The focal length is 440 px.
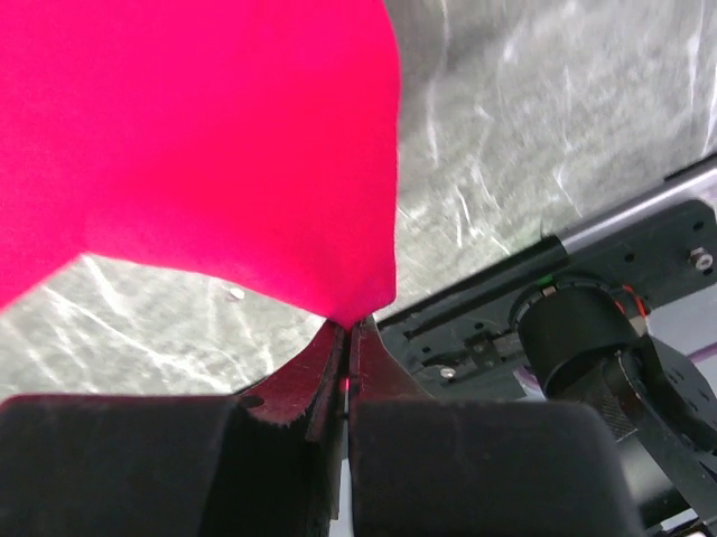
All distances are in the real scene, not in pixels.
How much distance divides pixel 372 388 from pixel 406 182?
0.583 ft

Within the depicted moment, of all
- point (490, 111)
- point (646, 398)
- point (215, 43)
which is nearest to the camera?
point (646, 398)

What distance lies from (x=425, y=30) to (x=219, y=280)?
0.186 metres

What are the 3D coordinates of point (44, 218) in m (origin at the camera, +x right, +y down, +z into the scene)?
(-0.185, -0.027, 0.249)

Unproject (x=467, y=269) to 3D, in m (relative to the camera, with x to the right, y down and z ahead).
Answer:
(0.064, 0.002, 0.282)

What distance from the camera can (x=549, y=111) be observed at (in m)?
0.225

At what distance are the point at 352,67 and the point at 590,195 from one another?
154mm

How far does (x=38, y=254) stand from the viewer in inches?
10.29

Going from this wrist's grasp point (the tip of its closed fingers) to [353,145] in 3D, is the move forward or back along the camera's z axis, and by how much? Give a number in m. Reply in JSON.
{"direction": "forward", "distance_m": 0.080}

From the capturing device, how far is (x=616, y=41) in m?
0.206

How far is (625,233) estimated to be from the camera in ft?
0.870

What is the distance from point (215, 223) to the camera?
25.3 cm

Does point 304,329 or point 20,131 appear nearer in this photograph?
point 20,131

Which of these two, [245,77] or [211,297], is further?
[211,297]

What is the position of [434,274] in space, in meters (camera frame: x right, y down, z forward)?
(0.043, 0.005, 0.284)

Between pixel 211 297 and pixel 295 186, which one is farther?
pixel 211 297

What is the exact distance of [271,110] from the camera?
0.718 ft

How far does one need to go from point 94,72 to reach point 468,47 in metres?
0.177

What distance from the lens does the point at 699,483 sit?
15.4 cm

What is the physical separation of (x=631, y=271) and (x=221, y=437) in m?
0.301

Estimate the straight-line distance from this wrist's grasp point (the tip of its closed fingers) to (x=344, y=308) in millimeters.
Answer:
7

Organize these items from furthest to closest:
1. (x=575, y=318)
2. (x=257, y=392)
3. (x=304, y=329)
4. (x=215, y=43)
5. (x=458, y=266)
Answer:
(x=304, y=329) → (x=458, y=266) → (x=575, y=318) → (x=215, y=43) → (x=257, y=392)

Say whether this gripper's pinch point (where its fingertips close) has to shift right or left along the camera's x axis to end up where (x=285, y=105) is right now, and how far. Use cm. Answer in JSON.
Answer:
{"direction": "left", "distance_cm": 3.6}

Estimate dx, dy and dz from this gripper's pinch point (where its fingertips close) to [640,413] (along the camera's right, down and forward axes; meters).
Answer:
(0.112, 0.039, 0.021)

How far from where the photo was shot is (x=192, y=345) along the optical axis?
31.2 centimetres

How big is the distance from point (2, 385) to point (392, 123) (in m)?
0.348

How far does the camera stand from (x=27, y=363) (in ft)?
1.040
